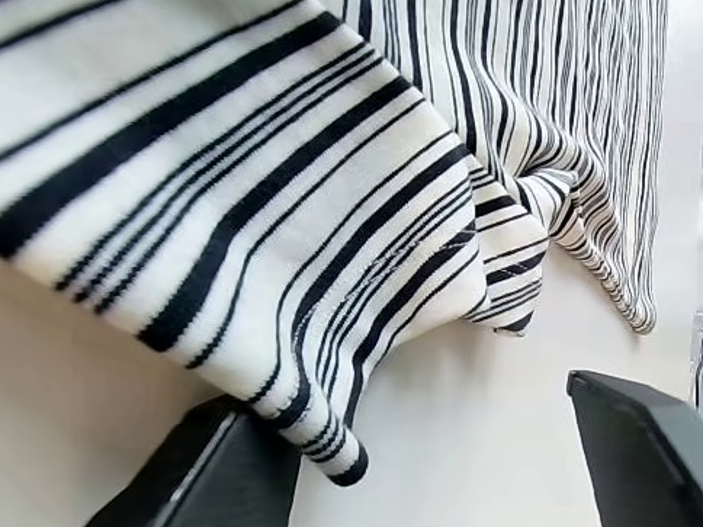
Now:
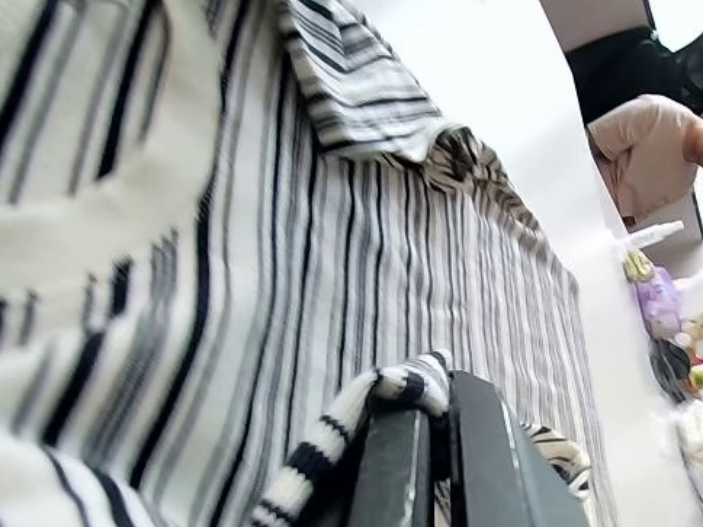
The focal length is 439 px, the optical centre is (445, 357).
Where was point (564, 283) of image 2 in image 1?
out of view
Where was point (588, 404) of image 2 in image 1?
[652, 104]
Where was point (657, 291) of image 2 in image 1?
out of view
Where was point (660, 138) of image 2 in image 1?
out of view
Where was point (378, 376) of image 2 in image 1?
moved
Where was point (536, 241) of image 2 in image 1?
out of view
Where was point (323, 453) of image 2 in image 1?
on the gripper
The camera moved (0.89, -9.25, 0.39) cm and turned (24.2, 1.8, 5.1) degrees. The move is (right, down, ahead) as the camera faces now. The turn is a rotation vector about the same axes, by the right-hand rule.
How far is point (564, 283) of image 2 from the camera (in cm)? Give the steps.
Match in image 1: out of view, so can't triangulate
Depth by eye ≈ 42.4 cm
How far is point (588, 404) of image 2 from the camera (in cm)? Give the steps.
Match in image 1: (652, 104)
Lens distortion: small
Without the rotation = (652, 104) rotated by (-24.2, -1.8, -5.1) degrees = (597, 301)
Disparity in y = 301 - 404 = -103 px
Pixels from centre = 301 - 357 = -56 px
Depth = (focal length × move down - pixels from centre × move ahead) / disparity = (439 × (-9.25) - (-56) × 0.39) / (-103) = (-4060.75 - (-21.84)) / (-103) = -4038.91 / (-103) = 39.2 cm
